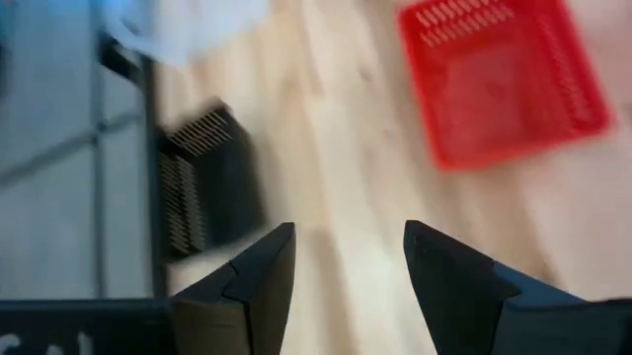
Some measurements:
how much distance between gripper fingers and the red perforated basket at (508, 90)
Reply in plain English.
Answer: Right now, the red perforated basket at (508, 90) is 26.0cm from the gripper tips.
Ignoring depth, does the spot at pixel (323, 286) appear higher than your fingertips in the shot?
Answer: No.
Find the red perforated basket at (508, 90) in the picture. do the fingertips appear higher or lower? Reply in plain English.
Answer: In the picture, the fingertips appear lower than the red perforated basket at (508, 90).
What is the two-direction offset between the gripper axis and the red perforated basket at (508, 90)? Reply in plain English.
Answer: The sideways and vertical offset from the gripper's axis to the red perforated basket at (508, 90) is 16.0cm to the right and 3.4cm up.
